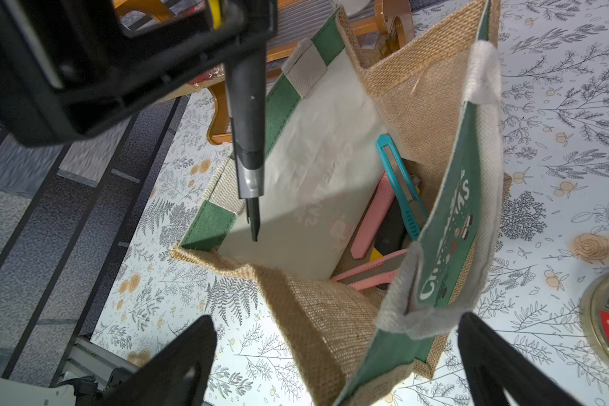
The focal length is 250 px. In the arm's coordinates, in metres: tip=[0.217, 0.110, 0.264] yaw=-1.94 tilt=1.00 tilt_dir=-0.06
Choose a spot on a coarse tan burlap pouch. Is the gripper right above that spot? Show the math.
Coarse tan burlap pouch: at (324, 314)
Going straight down, the gripper lands at: (426, 324)
Error right in the picture ≈ -0.037 m
Error up in the picture ≈ 0.005 m
Picture right, in the arm's axes = (cos(yaw), sin(yaw)) = (cos(-1.94), sin(-1.94)) = (-0.361, -0.933)
Picture up, in the arm's axes = (-sin(yaw), cos(yaw)) = (0.933, -0.361)
Move = error right · picture right + error up · picture up = -0.037 · (-0.361, -0.933) + 0.005 · (0.933, -0.361) = (0.018, 0.033) m
Target = tip + move = (0.217, 0.110) + (0.018, 0.033) = (0.235, 0.143) m
Length of the move = √(0.018² + 0.033²) = 0.038 m
Lined up (within 0.02 m)? 0.038 ≥ 0.02, so no
